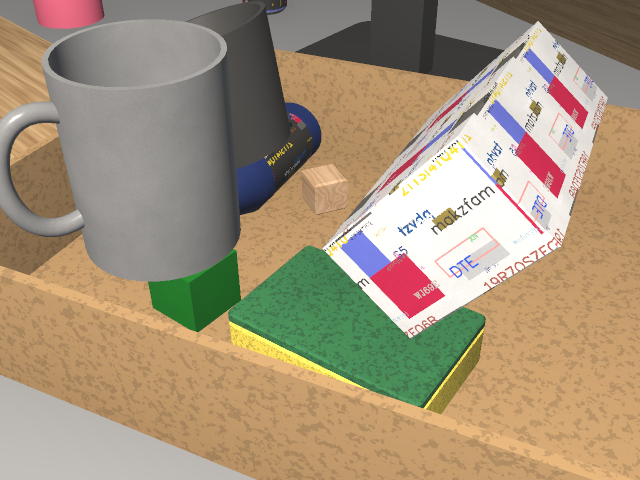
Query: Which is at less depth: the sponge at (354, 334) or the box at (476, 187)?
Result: the box
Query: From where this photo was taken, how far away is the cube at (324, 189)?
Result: approx. 48.3 cm
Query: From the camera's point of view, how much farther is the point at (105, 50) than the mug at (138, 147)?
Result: approx. 5.1 cm
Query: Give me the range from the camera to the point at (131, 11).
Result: approx. 86.6 cm
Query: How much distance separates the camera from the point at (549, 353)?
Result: approx. 38.3 cm
